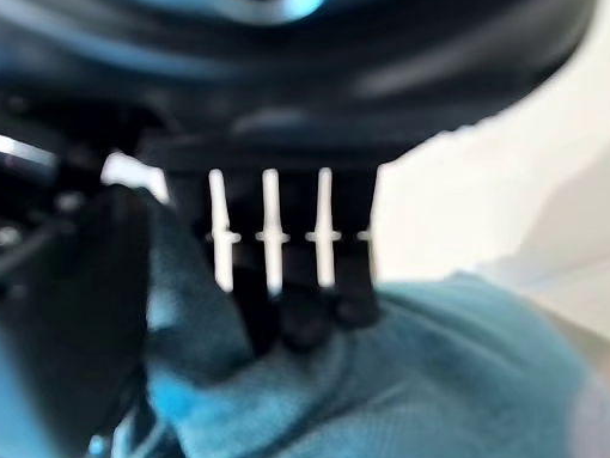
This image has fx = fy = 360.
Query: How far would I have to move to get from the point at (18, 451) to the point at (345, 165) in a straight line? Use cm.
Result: Approximately 9.6 centimeters.
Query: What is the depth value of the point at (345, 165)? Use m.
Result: Approximately 0.091 meters.
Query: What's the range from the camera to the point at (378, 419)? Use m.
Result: Approximately 0.099 meters.
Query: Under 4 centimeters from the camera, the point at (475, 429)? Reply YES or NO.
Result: NO.
